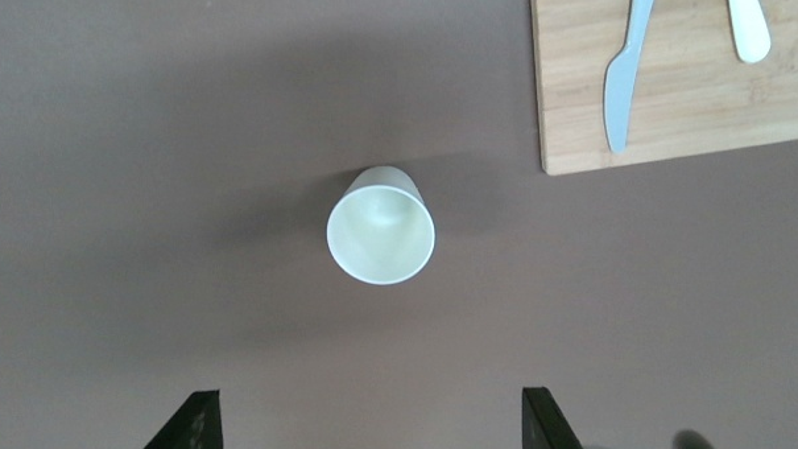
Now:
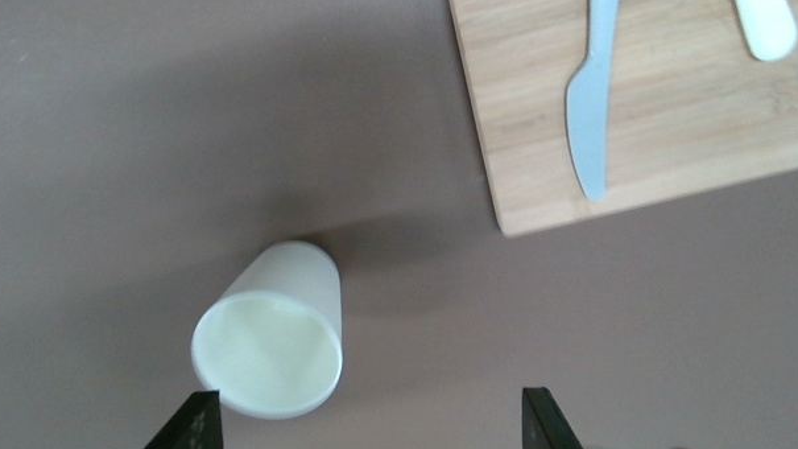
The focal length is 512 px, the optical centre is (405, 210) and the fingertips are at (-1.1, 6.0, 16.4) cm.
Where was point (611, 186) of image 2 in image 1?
[629, 144]
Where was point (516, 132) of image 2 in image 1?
[567, 97]
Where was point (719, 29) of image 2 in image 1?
[718, 36]
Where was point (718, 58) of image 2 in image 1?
[715, 57]
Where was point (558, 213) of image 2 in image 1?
[589, 161]
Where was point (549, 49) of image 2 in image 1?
[598, 38]
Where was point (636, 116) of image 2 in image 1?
[653, 94]
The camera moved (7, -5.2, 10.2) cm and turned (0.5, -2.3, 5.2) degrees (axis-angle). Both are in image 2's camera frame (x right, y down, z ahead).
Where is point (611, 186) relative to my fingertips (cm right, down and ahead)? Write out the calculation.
In image 1: (629, 144)
Lens distortion: small
Corrected for the turn = (629, 144) rotated by (-0.5, 2.3, -5.2) degrees = (647, 126)
Disparity in y = 126 - 186 = -60 px
Pixels from centre = 126 - 210 = -84 px
Depth = (focal length * move down - pixels from centre * move ahead) / disparity = (512 * (-5.2) - (-84) * 10.2) / (-60) = (-2662.4 - (-856.8)) / (-60) = -1805.6 / (-60) = 30.1 cm
Right of the camera = (x - centre x) * depth / focal length = (611 - 405) * 30.1 / 512 = 12.1 cm
Down from the camera = (y - centre y) * depth / focal length = (186 - 210) * 30.1 / 512 = -1.4 cm
Offset = (right, down, depth) - fingertips = (12.1, -1.4, 30.1) - (-1.1, 6.0, 16.4) = (13.2, -7.4, 13.7) cm
Is that point where the fingertips would close? no
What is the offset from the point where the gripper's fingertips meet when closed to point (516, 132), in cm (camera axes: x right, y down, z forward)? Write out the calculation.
In image 1: (567, 97)
Lens distortion: small
Corrected for the turn = (567, 97) rotated by (-0.5, 2.3, -5.2) degrees = (579, 85)
Disparity in x = 579 - 516 = 63 px
Pixels from centre = 579 - 405 = 174 px
Depth = (focal length * move right - pixels from centre * move ahead) / disparity = (512 * 7 - 174 * 10.2) / 63 = (3584 - 1774.8) / 63 = 1809.2 / 63 = 28.7 cm
Right of the camera = (x - centre x) * depth / focal length = (516 - 405) * 28.7 / 512 = 6.2 cm
Down from the camera = (y - centre y) * depth / focal length = (132 - 210) * 28.7 / 512 = -4.4 cm
Offset = (right, down, depth) - fingertips = (6.2, -4.4, 28.7) - (-1.1, 6.0, 16.4) = (7.3, -10.4, 12.3) cm
Is that point where the fingertips would close? no
